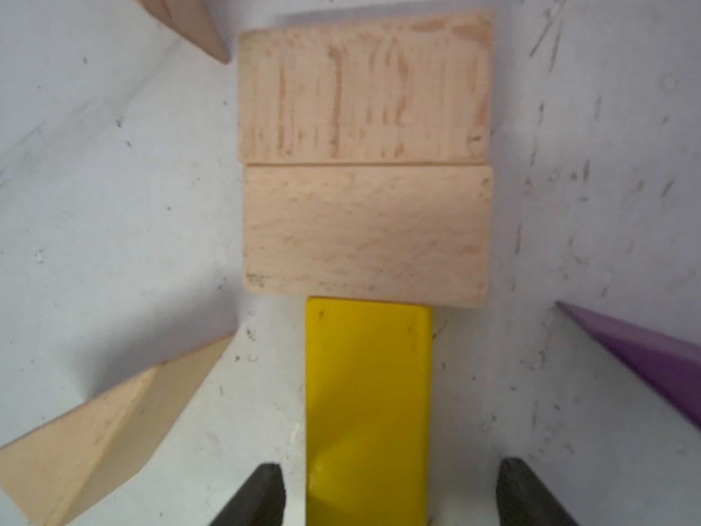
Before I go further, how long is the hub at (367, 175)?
6.2 cm

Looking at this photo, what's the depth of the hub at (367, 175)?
8.8 cm

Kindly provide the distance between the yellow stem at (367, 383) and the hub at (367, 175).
4.8 cm

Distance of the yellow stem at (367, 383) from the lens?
9.4 cm

